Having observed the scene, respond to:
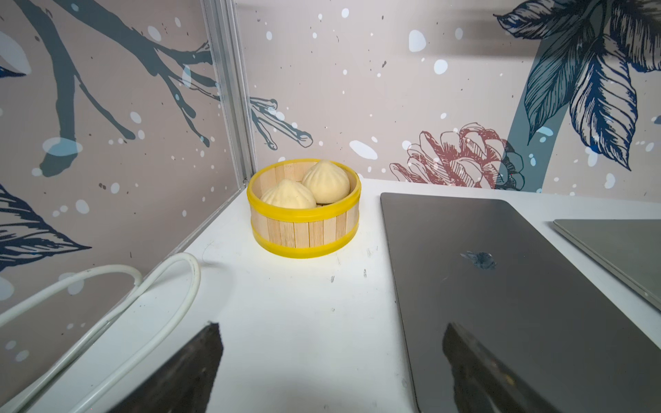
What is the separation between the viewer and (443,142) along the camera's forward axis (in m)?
0.463

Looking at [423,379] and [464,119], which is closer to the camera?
[423,379]

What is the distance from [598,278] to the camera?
269 mm

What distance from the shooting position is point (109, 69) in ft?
0.869

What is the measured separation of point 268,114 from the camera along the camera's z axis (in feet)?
1.613

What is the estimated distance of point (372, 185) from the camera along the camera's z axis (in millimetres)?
463

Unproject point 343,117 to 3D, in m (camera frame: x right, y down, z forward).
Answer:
(0.030, -0.160, 0.471)

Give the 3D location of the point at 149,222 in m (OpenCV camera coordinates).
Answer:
(-0.251, 0.027, 0.323)

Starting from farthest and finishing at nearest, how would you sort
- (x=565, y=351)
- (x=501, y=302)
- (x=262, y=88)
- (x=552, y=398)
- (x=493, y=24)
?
1. (x=262, y=88)
2. (x=493, y=24)
3. (x=501, y=302)
4. (x=565, y=351)
5. (x=552, y=398)

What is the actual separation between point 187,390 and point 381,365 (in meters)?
0.162

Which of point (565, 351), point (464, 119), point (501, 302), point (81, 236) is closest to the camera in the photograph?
point (565, 351)

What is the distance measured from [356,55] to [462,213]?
316mm

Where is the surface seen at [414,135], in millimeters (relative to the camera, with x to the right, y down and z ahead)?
(172, -125, 466)

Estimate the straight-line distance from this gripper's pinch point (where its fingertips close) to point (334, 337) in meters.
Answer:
0.134

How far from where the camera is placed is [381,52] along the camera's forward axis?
1.360 ft

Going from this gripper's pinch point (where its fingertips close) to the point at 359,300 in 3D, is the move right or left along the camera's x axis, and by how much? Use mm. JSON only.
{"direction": "right", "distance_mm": 32}

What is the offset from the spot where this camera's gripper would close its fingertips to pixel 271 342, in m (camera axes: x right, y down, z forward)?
(-0.052, 0.068, 0.113)

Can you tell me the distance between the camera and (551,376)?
176 millimetres

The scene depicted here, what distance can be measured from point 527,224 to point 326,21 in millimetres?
447

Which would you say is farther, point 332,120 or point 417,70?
point 332,120

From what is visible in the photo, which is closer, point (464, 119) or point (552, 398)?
point (552, 398)

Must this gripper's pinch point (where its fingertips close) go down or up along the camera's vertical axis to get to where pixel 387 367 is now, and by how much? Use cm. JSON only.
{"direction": "down", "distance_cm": 7.7}

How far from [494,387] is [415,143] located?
454mm

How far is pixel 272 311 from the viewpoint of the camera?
0.767ft

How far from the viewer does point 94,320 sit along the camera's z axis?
0.861ft

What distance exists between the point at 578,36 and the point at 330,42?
0.396 meters

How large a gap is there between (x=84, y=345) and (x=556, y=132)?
2.356 ft
